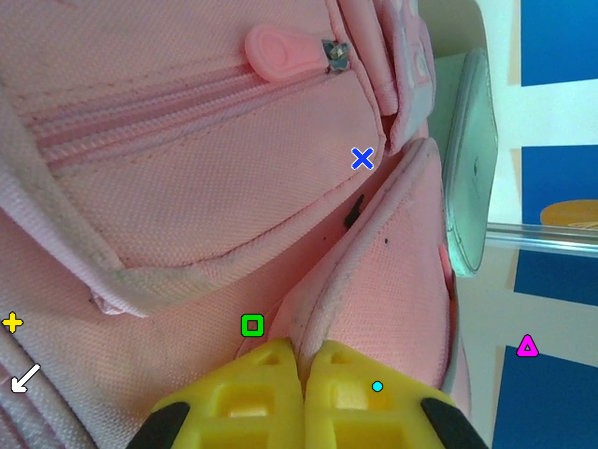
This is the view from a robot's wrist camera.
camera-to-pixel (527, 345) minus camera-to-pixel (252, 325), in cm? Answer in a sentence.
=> In this image, pixel (527, 345) is behind pixel (252, 325) by roughly 58.7 cm.
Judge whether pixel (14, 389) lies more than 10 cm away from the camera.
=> No.
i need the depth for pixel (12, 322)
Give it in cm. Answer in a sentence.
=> The depth of pixel (12, 322) is 6.5 cm.
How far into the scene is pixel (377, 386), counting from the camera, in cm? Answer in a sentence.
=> The camera's distance to pixel (377, 386) comes out to 7.0 cm.
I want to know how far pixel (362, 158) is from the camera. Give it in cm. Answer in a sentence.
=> The distance between the lens and pixel (362, 158) is 13.1 cm.
